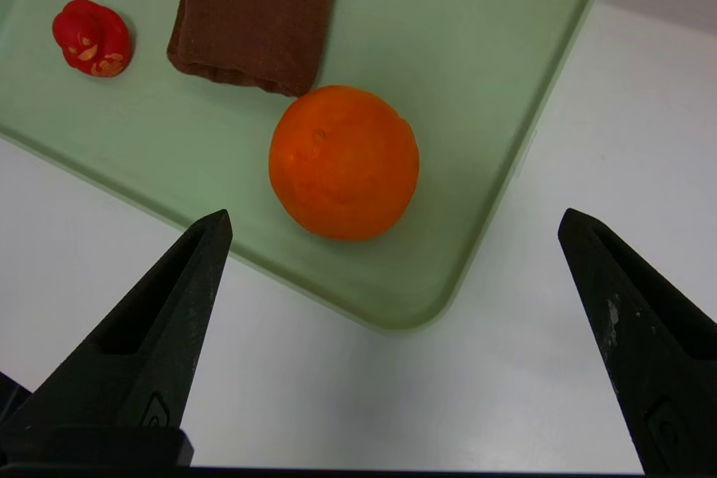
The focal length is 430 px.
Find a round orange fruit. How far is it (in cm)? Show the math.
Pixel: (344, 160)
Edge pixels: (331, 239), (356, 88)
Size in the image = √((356 − 331)² + (239 − 88)²) = 153 px
Physical size ≈ 7.2 cm
Distance from the camera = focal length × physical size / size in the image = 430 × 7.2 / 153 = 20.2 cm
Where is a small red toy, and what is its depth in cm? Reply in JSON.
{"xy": [93, 38], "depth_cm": 26.7}
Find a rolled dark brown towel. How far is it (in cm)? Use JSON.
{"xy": [251, 40], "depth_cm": 22.5}
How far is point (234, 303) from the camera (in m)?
0.266
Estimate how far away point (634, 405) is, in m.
0.084
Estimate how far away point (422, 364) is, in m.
0.243
